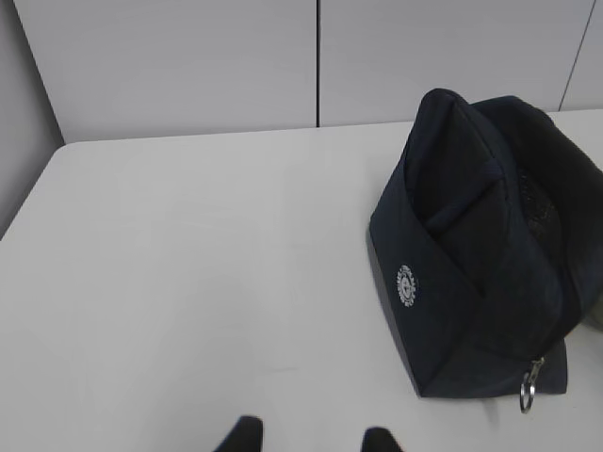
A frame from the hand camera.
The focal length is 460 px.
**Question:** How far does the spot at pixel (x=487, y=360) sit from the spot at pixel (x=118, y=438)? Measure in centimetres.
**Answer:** 27.4

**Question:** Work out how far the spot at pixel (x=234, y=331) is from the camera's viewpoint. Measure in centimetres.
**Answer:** 41.8

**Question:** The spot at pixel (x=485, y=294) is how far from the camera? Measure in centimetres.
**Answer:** 30.0

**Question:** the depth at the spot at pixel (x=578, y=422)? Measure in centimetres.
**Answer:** 35.2

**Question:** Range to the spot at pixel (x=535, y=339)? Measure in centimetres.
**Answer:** 29.5

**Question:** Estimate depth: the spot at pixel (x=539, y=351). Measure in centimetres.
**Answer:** 30.2

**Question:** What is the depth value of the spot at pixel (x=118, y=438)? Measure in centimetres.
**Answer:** 34.8

